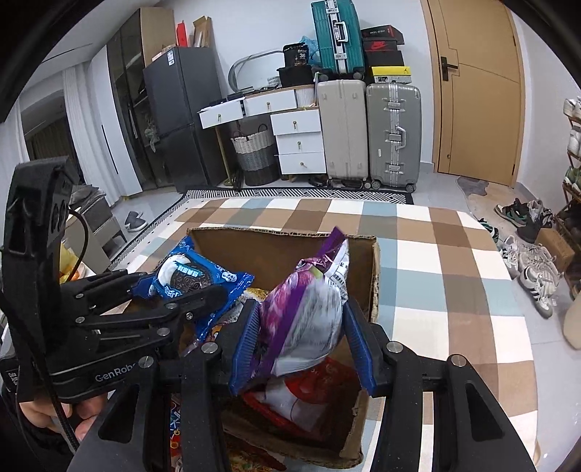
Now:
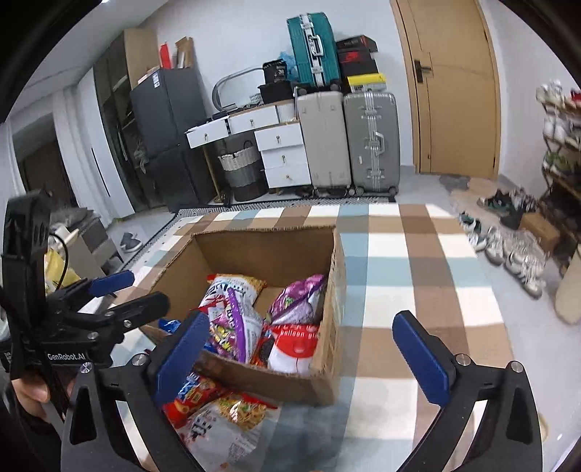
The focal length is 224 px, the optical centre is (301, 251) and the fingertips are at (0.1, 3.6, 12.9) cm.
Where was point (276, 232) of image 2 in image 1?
[295, 237]
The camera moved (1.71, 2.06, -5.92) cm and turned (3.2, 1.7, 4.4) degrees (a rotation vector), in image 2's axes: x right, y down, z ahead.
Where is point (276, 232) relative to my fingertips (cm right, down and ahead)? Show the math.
In image 1: (295, 237)
Lens distortion: small
Without the rotation = (295, 237) rotated by (-3.2, -1.7, -4.4) degrees = (288, 250)
Parallax in y = 250 - 232 = 18 px
Pixels from centre = 250 - 251 = -1 px
Depth = (focal length * move down - pixels from centre * move ahead) / parallax = (224 * 2.06 - (-1) * (-5.92)) / 18 = (461.44 - 5.92) / 18 = 455.52 / 18 = 25.3 cm
Right of the camera = (x - centre x) * depth / focal length = (276 - 301) * 25.3 / 224 = -2.8 cm
Down from the camera = (y - centre y) * depth / focal length = (232 - 251) * 25.3 / 224 = -2.1 cm
Offset = (right, down, depth) - fingertips = (-2.8, -2.1, 25.3) - (0.1, 3.6, 12.9) = (-2.9, -5.7, 12.4) cm
Between the fingers? no
